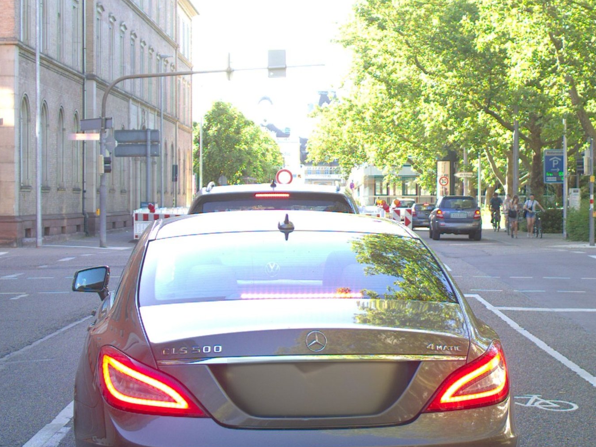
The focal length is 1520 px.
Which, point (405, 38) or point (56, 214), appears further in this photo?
point (405, 38)

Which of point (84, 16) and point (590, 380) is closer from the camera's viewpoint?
point (590, 380)

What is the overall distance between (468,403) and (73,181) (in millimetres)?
47911

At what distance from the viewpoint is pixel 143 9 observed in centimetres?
6702

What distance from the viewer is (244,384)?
18.7 feet

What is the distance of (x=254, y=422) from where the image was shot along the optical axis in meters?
5.69

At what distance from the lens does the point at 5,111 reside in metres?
44.6

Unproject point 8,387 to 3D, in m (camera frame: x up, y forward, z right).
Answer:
(-1.31, 12.36, -2.33)

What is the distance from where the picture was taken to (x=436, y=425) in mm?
5710

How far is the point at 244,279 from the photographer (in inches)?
249

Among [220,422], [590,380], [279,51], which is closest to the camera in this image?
[220,422]

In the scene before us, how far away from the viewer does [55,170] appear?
4503 centimetres

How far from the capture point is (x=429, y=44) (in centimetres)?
7028

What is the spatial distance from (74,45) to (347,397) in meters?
48.4

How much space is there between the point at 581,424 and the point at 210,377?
17.2ft

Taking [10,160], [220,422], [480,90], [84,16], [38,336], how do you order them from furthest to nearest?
[480,90] > [84,16] > [10,160] > [38,336] > [220,422]

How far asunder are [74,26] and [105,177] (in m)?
6.46

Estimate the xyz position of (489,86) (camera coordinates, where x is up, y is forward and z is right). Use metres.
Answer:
(6.59, 73.53, 9.28)

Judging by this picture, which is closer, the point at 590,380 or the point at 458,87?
the point at 590,380

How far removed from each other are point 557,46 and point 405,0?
1970 cm

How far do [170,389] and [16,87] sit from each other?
131 ft

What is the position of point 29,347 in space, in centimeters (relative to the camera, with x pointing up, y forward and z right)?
(-127, 1582, -278)

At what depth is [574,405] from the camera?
11.1 metres
